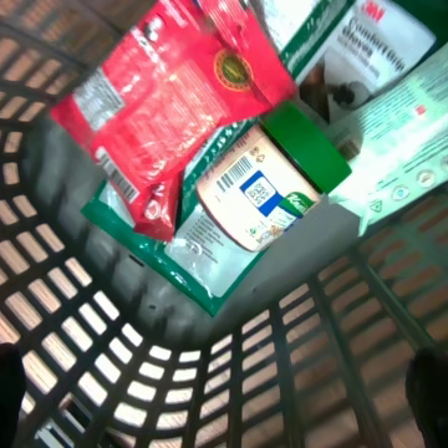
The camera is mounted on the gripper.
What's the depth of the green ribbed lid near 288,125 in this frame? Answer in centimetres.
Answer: 23.7 centimetres.
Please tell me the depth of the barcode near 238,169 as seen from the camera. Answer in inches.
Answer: 9.7 inches.
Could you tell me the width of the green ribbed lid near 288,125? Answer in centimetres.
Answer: 2.2 centimetres.
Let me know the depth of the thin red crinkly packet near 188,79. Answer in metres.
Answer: 0.262 metres.
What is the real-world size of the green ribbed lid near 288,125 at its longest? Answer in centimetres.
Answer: 5.8 centimetres.
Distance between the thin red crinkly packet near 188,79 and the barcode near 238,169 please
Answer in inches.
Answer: 2.8 inches.
